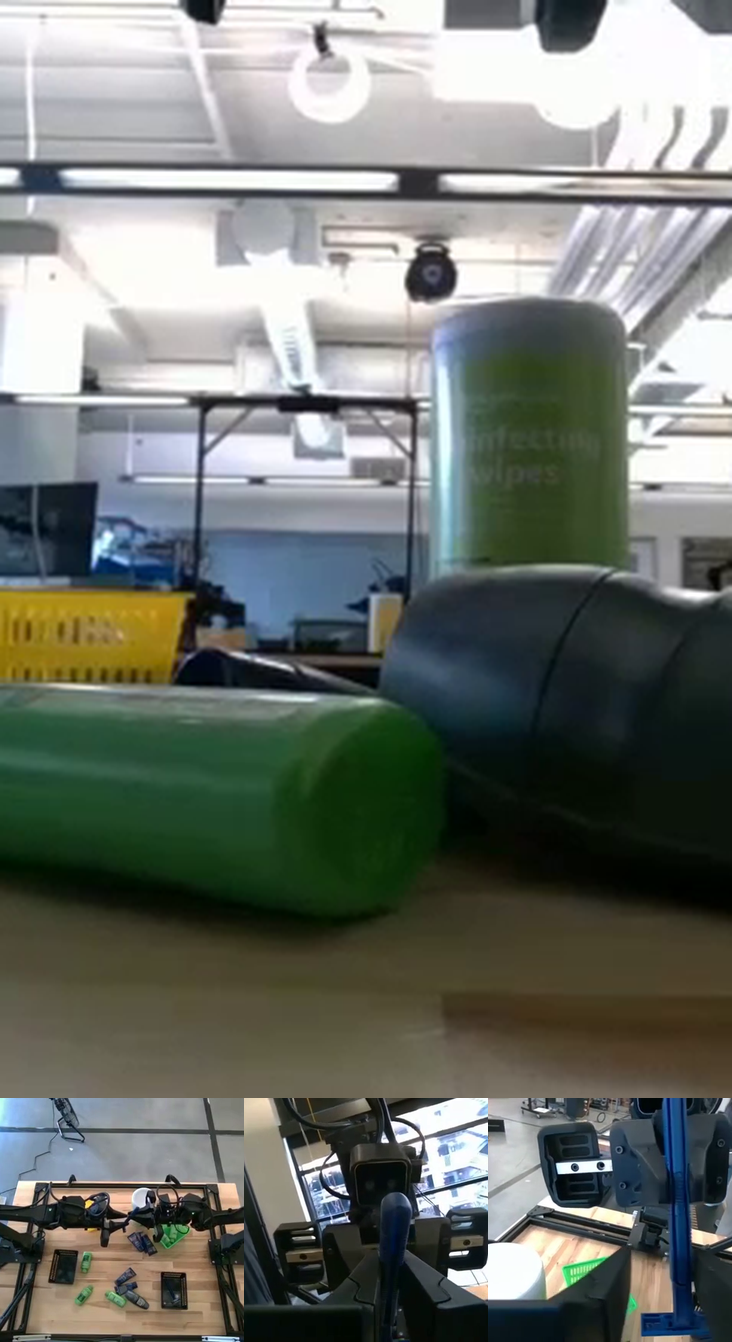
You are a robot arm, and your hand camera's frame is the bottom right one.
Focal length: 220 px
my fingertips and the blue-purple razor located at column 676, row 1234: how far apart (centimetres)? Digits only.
1.7
